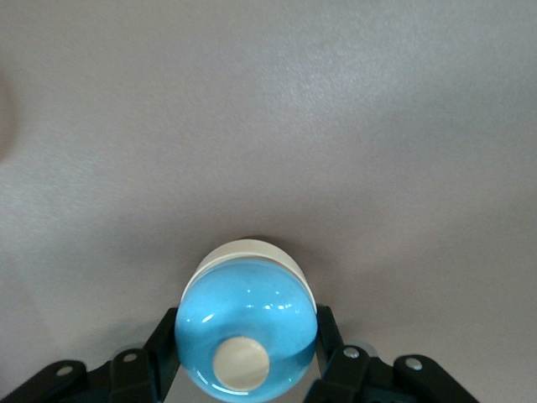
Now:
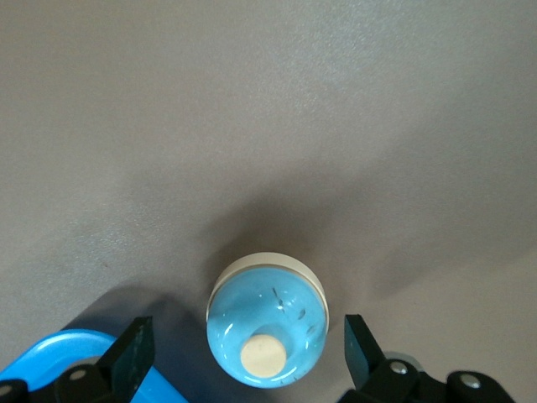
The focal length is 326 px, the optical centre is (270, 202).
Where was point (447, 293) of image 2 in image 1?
[131, 164]
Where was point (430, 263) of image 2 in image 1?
[118, 120]
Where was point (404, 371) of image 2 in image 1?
on the gripper
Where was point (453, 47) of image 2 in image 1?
out of view
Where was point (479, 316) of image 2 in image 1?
[162, 205]
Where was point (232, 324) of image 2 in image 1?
moved
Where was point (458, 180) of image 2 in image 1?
[167, 28]
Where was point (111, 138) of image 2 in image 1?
out of view
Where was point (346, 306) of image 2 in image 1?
[13, 143]
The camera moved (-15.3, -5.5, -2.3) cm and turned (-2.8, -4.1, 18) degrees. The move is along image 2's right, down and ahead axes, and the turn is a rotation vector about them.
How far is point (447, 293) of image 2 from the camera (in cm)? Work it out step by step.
In image 1: (131, 164)
Lens distortion: small
Corrected for the turn = (131, 164) rotated by (2.8, 4.1, -18) degrees = (150, 190)
Parallax in x = 150 - 447 = -297 px
Pixels from centre = 150 - 270 = -120 px
Depth = (focal length × move right - pixels from centre × move ahead) / parallax = (326 × (-15.3) - (-120) × (-2.3)) / (-297) = (-4987.8 - 276) / (-297) = -5263.8 / (-297) = 17.7 cm
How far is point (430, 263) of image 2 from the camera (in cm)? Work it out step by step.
In image 1: (118, 120)
Lens distortion: small
Corrected for the turn = (118, 120) rotated by (2.8, 4.1, -18) degrees = (124, 153)
Parallax in x = 124 - 430 = -306 px
Pixels from centre = 124 - 270 = -146 px
Depth = (focal length × move right - pixels from centre × move ahead) / parallax = (326 × (-15.3) - (-146) × (-2.3)) / (-306) = (-4987.8 - 335.8) / (-306) = -5323.6 / (-306) = 17.4 cm
